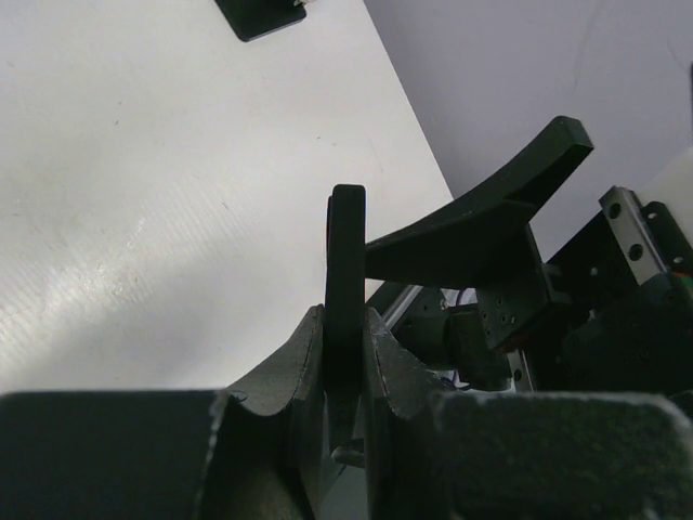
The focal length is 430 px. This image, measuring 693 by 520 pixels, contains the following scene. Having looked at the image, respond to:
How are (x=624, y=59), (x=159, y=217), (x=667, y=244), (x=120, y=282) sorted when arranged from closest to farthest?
1. (x=667, y=244)
2. (x=120, y=282)
3. (x=159, y=217)
4. (x=624, y=59)

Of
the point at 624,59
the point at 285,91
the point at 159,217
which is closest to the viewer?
the point at 159,217

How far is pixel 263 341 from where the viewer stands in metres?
0.376

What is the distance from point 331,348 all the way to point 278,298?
28.1 centimetres

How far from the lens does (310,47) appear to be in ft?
1.609

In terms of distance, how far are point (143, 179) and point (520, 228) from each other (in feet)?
0.896

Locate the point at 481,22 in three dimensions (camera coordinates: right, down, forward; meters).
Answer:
(0.181, -0.334, 0.576)

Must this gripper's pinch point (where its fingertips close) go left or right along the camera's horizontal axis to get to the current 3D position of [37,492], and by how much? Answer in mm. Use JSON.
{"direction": "left", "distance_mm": 20}

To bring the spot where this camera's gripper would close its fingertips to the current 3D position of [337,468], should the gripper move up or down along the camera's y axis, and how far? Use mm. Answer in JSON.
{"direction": "down", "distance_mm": 174}

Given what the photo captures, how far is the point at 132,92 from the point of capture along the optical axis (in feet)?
1.079

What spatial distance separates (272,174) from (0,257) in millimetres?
229

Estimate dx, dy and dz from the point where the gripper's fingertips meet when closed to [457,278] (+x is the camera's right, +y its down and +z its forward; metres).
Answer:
(0.059, -0.011, 0.077)

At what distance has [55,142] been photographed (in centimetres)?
28.4

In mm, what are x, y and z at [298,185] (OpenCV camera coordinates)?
(-53, -84, 439)

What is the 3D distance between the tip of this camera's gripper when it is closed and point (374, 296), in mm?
345

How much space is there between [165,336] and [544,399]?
322mm

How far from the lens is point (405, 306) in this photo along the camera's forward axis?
0.519 meters

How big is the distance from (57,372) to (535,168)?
294mm

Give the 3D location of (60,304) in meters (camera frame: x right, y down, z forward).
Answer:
(-0.186, 0.024, 0.270)

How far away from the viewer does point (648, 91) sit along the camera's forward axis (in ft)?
1.711

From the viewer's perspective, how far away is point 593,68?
21.17 inches

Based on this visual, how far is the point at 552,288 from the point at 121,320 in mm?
273

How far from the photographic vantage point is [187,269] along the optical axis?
33.7 cm

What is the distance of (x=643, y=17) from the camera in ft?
1.606

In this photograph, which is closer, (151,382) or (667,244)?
(667,244)

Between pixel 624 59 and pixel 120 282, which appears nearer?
pixel 120 282
